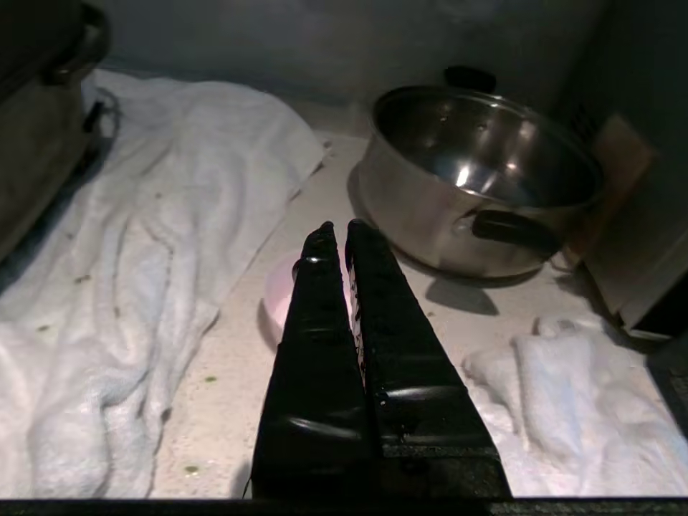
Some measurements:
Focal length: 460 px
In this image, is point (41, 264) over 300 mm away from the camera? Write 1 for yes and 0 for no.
1
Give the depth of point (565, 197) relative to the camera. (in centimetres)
roughly 49.4 cm
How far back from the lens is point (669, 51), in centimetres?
roughly 42.8 cm
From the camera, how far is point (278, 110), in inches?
roughly 22.8 in
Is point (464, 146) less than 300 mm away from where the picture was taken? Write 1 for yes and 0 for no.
0
